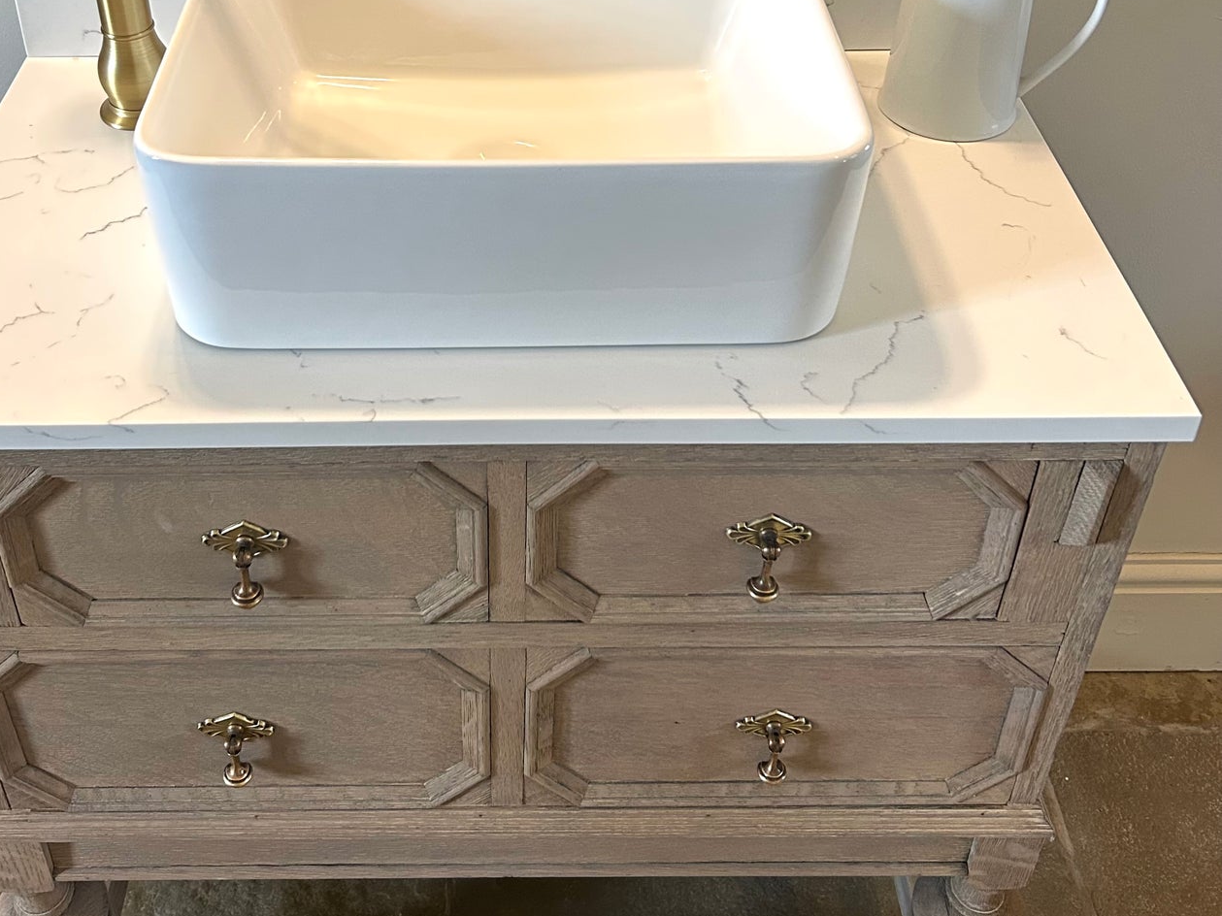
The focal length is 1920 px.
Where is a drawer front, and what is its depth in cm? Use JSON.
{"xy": [289, 768], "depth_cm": 140.9}
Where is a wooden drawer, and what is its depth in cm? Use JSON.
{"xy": [172, 564], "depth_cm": 130.0}
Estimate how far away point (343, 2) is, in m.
1.48
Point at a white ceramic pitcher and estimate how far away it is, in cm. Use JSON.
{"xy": [972, 30], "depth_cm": 140.0}
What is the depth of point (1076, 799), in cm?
190.7
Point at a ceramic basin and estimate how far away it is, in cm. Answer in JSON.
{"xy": [507, 137], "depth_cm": 143.5}
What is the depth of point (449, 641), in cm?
133.7
